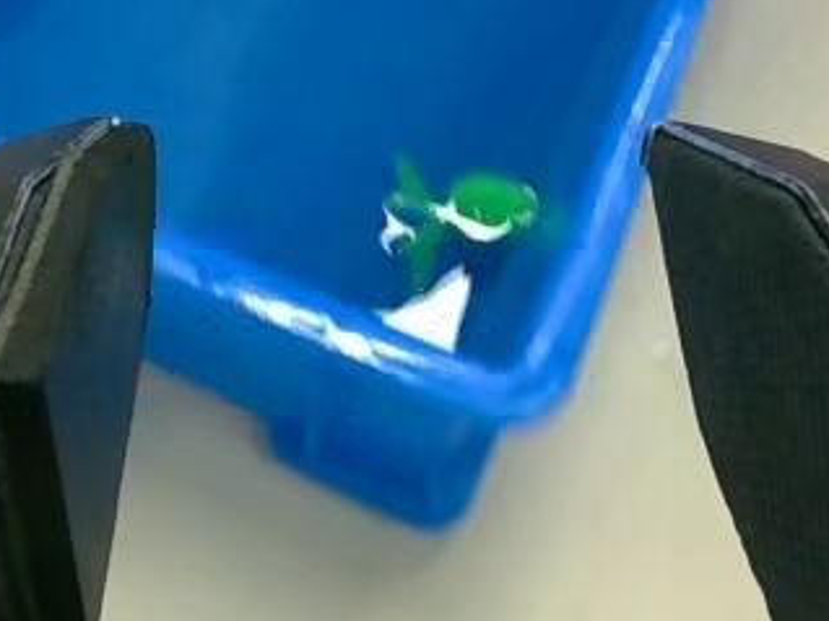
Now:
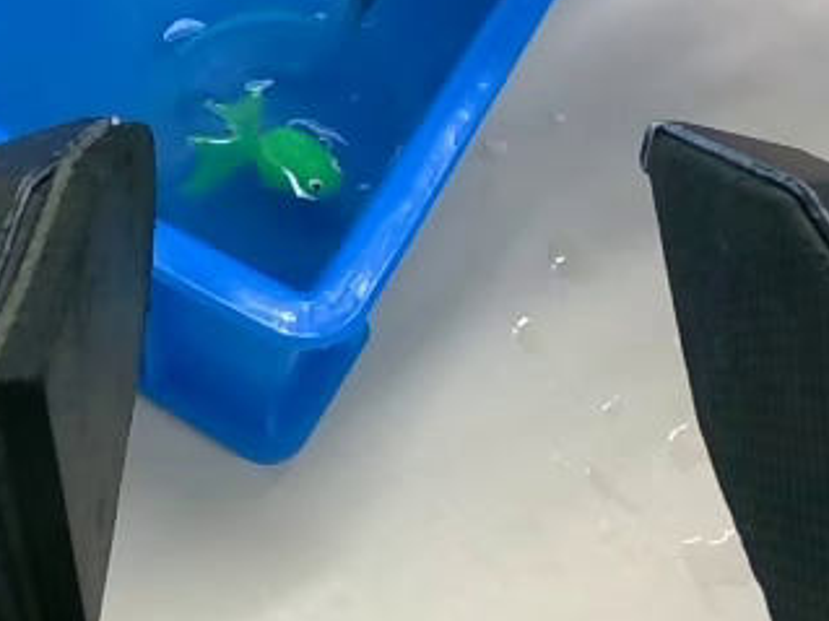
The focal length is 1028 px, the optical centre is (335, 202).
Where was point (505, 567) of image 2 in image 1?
[685, 619]
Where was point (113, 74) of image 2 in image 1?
[216, 132]
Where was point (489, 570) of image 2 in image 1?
out of view
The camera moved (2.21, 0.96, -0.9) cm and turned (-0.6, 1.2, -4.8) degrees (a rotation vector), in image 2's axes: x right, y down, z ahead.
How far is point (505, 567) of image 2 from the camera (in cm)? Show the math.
In image 1: (685, 619)
Lens distortion: small
Corrected for the turn = (685, 619) rotated by (0.6, -1.2, 4.8) degrees = (625, 630)
Shift in x = 625 - 505 = 120 px
Pixels from centre = 625 - 335 = 290 px
Depth = (focal length * move right - pixels from centre * move ahead) / shift = (1028 * 2.21 - 290 * (-0.9)) / 120 = (2271.88 - (-261)) / 120 = 2532.88 / 120 = 21.1 cm
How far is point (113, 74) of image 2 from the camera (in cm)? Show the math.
In image 1: (216, 132)
Lens distortion: small
Corrected for the turn = (216, 132) rotated by (0.6, -1.2, 4.8) degrees = (201, 110)
Shift in x = 201 - 113 = 88 px
Pixels from centre = 201 - 335 = -134 px
Depth = (focal length * move right - pixels from centre * move ahead) / shift = (1028 * 2.21 - (-134) * (-0.9)) / 88 = (2271.88 - 120.6) / 88 = 2151.28 / 88 = 24.4 cm
